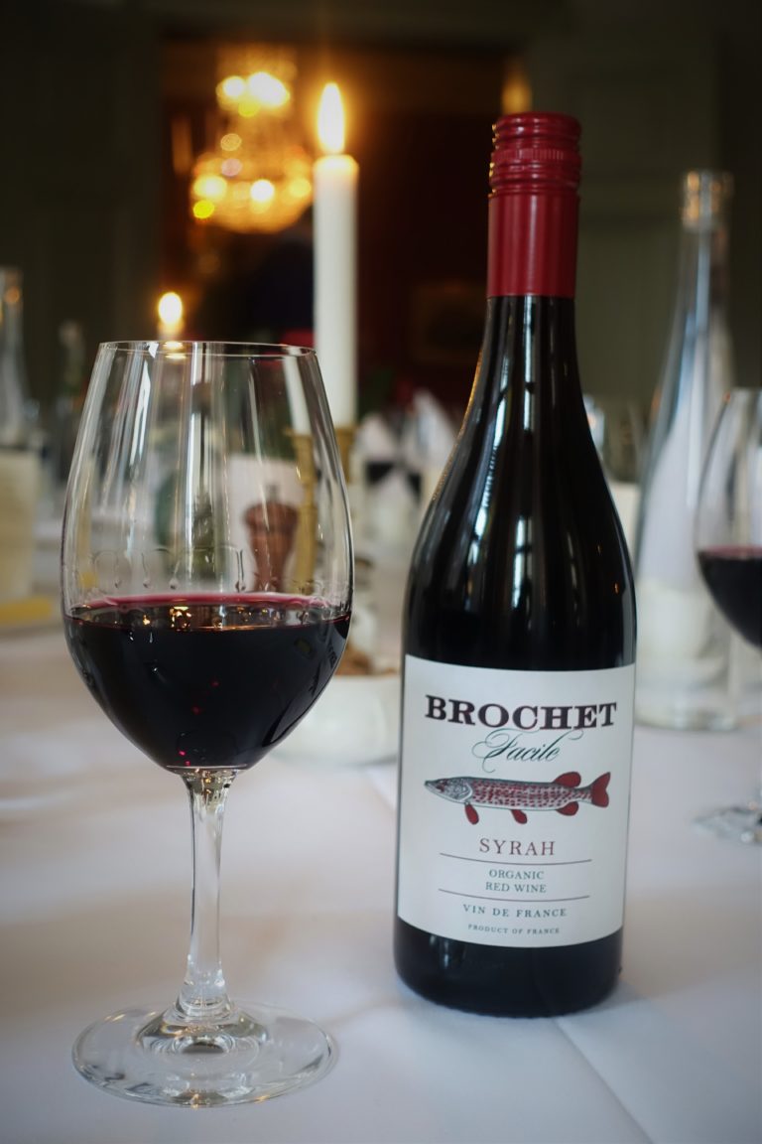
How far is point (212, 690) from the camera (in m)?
0.427
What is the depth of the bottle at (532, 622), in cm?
53.9
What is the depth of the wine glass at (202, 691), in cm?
47.0
